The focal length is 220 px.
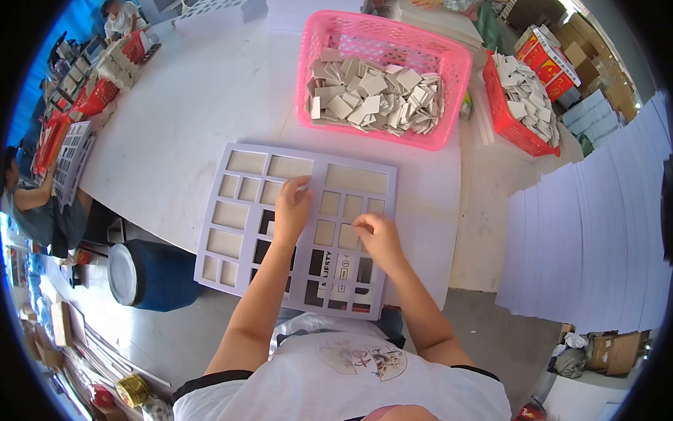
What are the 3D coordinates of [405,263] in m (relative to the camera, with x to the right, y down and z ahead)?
(0.126, 0.097, 0.382)

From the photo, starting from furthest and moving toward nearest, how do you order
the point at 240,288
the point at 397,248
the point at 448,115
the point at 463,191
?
1. the point at 463,191
2. the point at 448,115
3. the point at 240,288
4. the point at 397,248

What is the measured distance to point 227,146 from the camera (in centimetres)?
50.0

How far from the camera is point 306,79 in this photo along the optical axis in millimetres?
450

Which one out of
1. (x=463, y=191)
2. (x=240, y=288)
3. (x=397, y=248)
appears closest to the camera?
(x=397, y=248)

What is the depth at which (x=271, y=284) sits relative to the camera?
364 mm

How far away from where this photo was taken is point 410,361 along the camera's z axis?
0.811 feet

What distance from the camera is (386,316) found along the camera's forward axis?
1.578ft

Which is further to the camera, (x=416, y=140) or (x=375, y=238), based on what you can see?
(x=416, y=140)

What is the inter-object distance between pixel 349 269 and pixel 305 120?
35.8 cm

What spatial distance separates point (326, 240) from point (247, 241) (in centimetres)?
17.2

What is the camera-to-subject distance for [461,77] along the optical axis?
0.402 metres

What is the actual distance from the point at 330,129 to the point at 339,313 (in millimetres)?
414

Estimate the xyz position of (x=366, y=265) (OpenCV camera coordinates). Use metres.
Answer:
(0.063, 0.117, 0.458)

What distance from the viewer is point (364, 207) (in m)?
0.481

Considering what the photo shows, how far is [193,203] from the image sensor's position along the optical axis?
495mm

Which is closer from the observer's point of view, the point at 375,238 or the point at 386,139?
the point at 375,238

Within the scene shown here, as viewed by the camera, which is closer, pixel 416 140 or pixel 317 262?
pixel 317 262

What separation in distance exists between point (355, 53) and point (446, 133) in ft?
1.032

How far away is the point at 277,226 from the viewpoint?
39.7 cm

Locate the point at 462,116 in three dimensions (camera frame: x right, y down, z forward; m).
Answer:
(0.415, -0.310, 0.599)

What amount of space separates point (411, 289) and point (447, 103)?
45.8 centimetres

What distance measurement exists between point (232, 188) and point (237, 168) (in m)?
0.051
